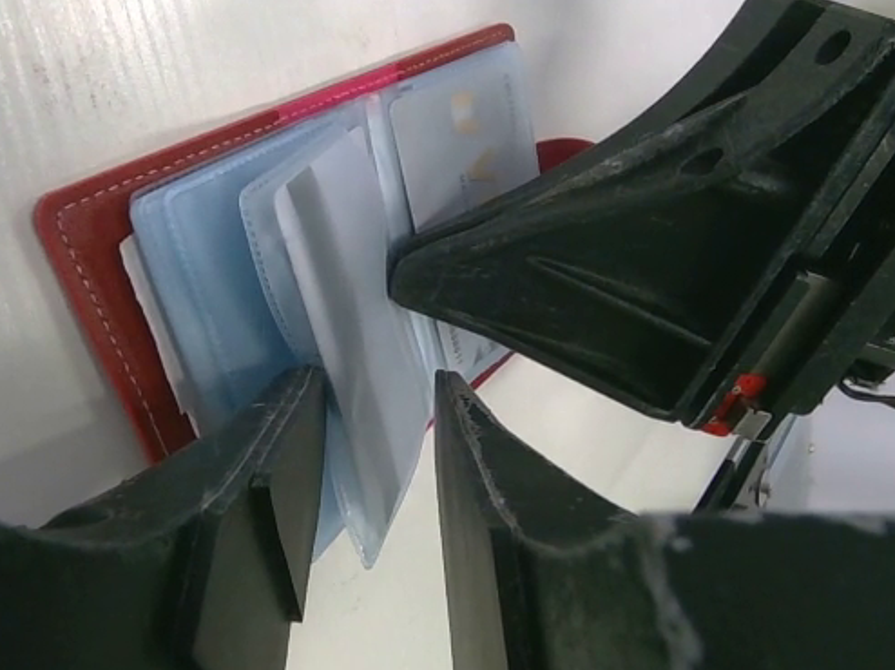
Query: From the camera's angle, does the pale grey card at (357, 312) head right if it's pushed at the red wallet at (86, 247)? Answer in JSON.
Result: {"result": "no"}
Query: In the camera image, is it false that the pale grey card at (357, 312) isn't on the red wallet at (86, 247)'s right? Answer in JSON.
Result: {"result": "yes"}
